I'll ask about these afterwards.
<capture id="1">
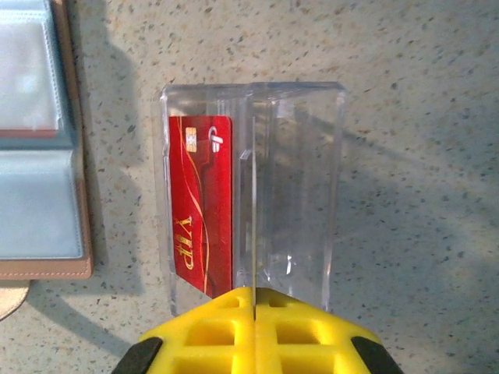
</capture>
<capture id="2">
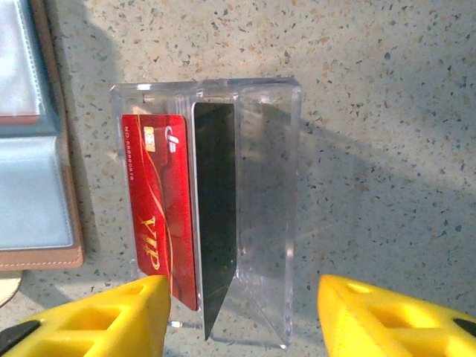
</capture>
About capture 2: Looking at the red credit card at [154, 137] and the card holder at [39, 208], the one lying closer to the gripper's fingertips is the red credit card.
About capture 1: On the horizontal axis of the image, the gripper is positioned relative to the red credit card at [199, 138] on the right.
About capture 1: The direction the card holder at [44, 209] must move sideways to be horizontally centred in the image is right.
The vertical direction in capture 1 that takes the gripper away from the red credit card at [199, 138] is down.
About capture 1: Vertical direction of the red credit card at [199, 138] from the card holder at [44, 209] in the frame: up
